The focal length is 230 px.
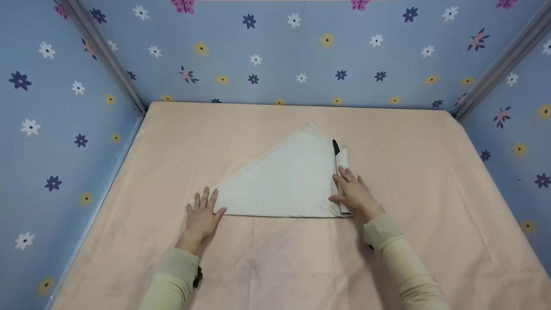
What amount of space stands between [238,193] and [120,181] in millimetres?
352

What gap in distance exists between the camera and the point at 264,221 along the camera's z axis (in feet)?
1.98

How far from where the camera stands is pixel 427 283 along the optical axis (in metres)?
0.39

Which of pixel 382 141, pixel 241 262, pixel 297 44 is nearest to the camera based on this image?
pixel 241 262

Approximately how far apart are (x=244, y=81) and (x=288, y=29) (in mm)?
224

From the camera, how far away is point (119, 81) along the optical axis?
0.75 m

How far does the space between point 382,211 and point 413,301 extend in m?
0.19

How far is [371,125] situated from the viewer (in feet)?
2.61

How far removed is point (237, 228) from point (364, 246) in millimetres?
325

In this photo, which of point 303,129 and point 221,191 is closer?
point 221,191

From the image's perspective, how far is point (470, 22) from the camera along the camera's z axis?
24.54 inches

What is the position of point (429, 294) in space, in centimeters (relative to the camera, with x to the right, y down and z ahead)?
(24.6, 22.9, 37.8)

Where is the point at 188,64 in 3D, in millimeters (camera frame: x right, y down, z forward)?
(-306, -306, 740)

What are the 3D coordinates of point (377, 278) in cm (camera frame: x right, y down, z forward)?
(22.6, 28.4, 53.3)

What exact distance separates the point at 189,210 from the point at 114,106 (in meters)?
0.46

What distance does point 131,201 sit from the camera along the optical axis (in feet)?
2.06

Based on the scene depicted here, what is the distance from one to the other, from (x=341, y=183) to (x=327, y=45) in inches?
16.39

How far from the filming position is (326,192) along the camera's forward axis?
653 millimetres

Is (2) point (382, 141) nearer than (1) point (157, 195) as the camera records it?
No

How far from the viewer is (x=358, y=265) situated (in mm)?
545

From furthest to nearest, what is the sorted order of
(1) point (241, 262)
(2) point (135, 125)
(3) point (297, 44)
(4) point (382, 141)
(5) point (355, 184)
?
1. (2) point (135, 125)
2. (4) point (382, 141)
3. (3) point (297, 44)
4. (5) point (355, 184)
5. (1) point (241, 262)

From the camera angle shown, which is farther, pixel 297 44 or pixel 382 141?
pixel 382 141

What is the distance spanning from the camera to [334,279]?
526mm
